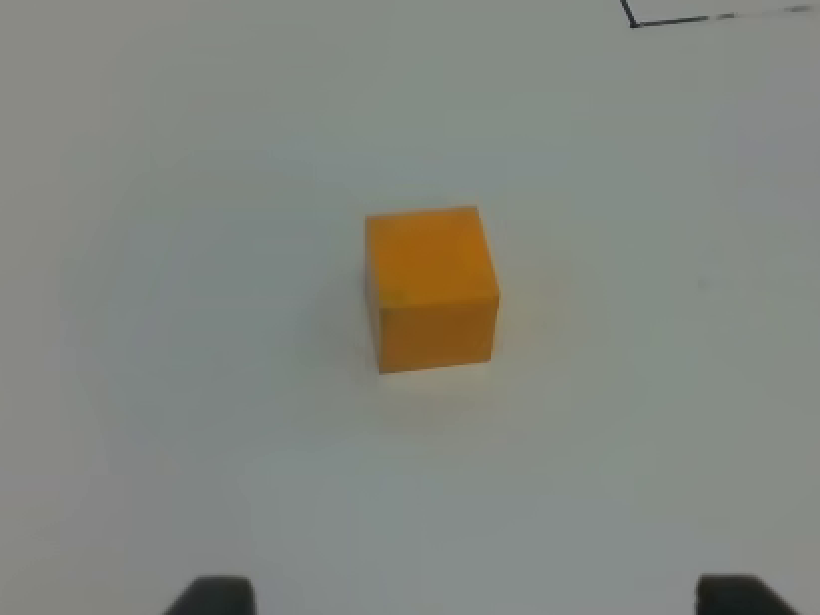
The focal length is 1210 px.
the orange block seen at (431, 276) width (real) ... 4.2 cm
depth at the orange block seen at (431, 276) ... 40.3 cm
